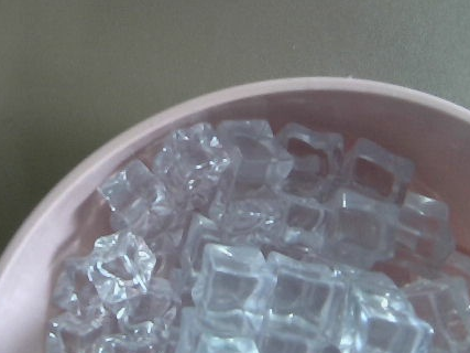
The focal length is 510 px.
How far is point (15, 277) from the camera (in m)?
0.151
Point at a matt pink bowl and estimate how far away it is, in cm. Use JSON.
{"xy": [463, 156], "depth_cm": 16.4}
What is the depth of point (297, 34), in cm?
23.6
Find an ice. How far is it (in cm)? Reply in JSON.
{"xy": [123, 260], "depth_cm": 18.7}
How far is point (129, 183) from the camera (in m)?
0.184
